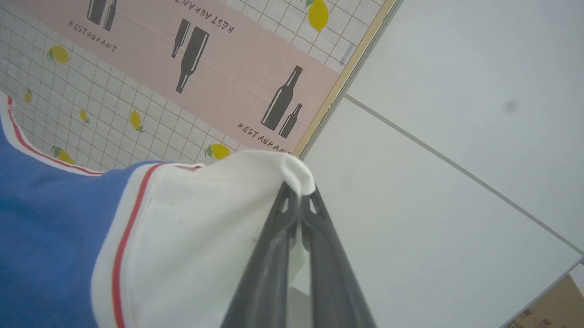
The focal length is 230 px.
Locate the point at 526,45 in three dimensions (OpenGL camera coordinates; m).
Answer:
(0.758, 0.378, -0.686)

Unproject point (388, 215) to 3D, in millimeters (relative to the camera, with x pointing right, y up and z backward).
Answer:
(378, -207, -873)

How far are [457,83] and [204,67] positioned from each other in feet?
2.644

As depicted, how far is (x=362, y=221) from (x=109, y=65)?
1008 millimetres

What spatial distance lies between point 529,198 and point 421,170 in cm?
43.6

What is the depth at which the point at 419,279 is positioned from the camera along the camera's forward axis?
0.937 m

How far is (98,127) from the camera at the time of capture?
0.724m

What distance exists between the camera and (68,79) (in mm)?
691

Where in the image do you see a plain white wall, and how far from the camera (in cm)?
[456, 113], 76.3 cm

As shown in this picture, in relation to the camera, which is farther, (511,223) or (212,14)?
(511,223)

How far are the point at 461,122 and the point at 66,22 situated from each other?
1.306 m

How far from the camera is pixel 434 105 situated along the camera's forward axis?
763mm

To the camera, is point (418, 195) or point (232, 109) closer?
point (232, 109)

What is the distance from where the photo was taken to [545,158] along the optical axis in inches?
30.24

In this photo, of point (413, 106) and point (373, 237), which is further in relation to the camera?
point (373, 237)

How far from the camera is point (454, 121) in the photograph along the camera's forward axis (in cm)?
76.8

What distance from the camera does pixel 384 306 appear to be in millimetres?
993

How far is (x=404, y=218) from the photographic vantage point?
2.854ft
